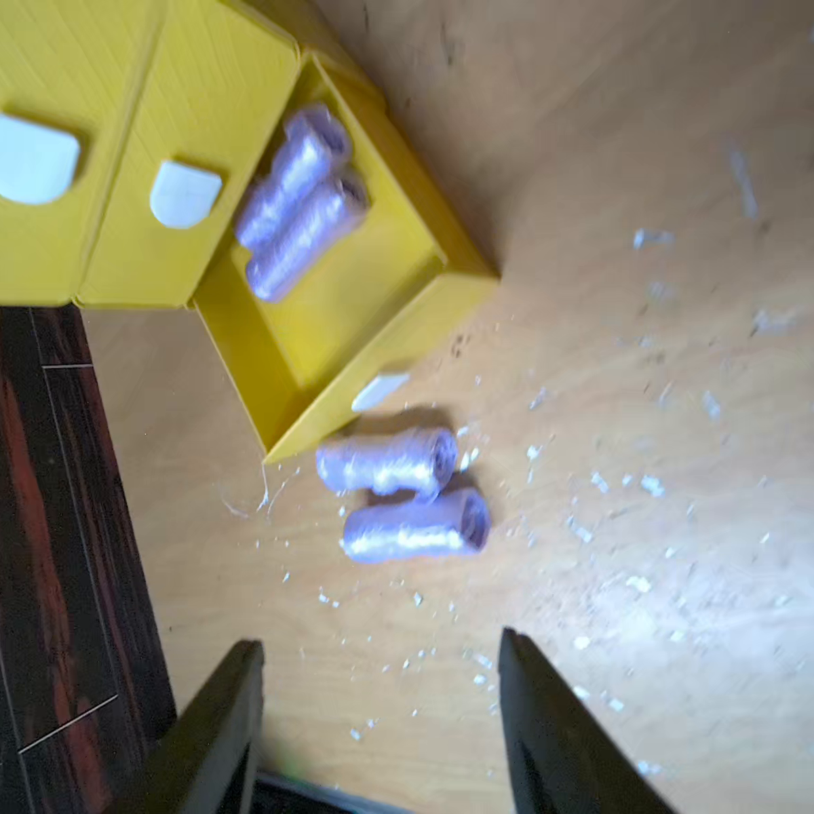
To grab the lavender roll @ (445, 527), do I steer left or right? Answer in a sentence.
In the photo, the lavender roll @ (445, 527) is found to the right of the gripper.
find the forward offset of the lavender roll @ (445, 527) from the fingertips along the approach axis
Answer in a sentence.
Along the gripper's pointing direction, the lavender roll @ (445, 527) lies ahead of the fingertips by 14.9 cm.
